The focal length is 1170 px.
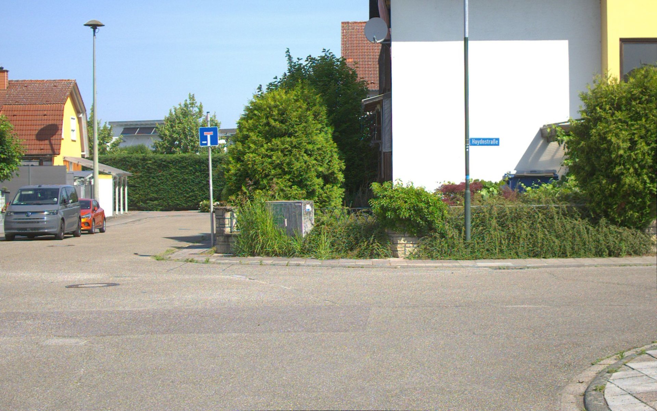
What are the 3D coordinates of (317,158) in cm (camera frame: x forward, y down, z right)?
(2895, -106, -23)

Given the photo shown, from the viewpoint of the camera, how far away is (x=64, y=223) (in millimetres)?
39362

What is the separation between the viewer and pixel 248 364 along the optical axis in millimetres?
9782

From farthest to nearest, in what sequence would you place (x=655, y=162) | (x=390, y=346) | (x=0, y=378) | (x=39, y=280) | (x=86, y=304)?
1. (x=655, y=162)
2. (x=39, y=280)
3. (x=86, y=304)
4. (x=390, y=346)
5. (x=0, y=378)

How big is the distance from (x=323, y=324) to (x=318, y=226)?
1130 cm

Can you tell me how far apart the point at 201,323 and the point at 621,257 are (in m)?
11.5

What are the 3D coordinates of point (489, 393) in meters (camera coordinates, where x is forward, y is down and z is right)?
(8.59, 1.39, 1.19)

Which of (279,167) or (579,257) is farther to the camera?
(279,167)

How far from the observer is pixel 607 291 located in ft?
50.7

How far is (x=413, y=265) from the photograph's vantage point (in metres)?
20.9

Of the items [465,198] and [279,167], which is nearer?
[465,198]

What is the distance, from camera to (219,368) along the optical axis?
948 cm

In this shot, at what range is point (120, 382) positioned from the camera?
886cm

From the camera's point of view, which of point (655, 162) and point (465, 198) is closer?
point (655, 162)

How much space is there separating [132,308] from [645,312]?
19.5 feet

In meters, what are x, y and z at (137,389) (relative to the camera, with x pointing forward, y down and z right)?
(8.63, 1.38, -1.39)

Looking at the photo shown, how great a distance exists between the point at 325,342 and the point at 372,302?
351 centimetres

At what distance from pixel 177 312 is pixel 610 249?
1074 cm

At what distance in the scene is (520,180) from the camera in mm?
28209

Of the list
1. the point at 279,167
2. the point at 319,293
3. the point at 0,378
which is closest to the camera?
the point at 0,378

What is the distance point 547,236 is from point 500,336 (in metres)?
10.7

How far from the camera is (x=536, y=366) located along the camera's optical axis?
9.58m

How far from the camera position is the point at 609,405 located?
316 inches
